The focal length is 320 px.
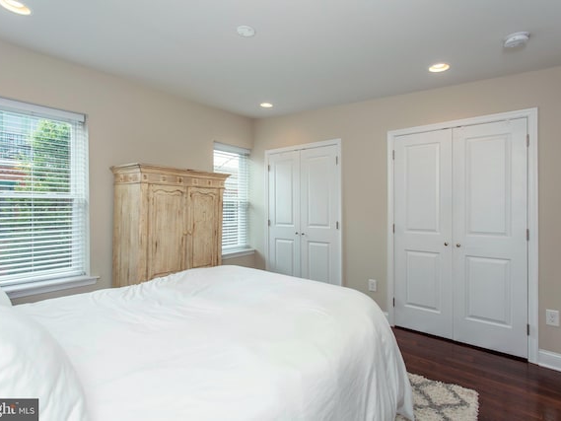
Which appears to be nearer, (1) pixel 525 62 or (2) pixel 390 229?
(1) pixel 525 62

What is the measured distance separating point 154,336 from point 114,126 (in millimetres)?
2373

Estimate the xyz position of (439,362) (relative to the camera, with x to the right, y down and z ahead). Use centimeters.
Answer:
(136, 130, 268)

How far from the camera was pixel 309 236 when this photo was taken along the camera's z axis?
13.3 ft

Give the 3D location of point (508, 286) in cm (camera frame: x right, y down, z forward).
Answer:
(206, 69, 282)

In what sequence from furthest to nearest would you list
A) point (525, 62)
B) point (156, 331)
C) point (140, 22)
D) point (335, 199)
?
point (335, 199), point (525, 62), point (140, 22), point (156, 331)

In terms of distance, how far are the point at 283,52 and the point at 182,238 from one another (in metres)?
1.90

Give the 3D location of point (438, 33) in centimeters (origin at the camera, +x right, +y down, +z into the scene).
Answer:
(109, -122, 216)

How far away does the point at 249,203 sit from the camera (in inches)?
183

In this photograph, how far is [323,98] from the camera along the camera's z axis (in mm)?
3545

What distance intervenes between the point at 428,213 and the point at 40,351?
324cm

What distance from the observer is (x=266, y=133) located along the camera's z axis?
175 inches

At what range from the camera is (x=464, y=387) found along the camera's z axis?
228cm

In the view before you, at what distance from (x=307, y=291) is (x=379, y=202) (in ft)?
6.22

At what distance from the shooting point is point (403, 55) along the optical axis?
98.2 inches

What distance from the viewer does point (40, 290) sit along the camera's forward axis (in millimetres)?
2581

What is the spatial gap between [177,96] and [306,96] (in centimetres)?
143

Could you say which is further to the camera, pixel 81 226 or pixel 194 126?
pixel 194 126

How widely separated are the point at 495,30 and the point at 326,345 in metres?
2.32

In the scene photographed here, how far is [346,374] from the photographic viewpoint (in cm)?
130

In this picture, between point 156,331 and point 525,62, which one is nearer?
point 156,331

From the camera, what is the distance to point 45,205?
268 cm

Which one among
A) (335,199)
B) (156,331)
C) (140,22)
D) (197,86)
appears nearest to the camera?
(156,331)
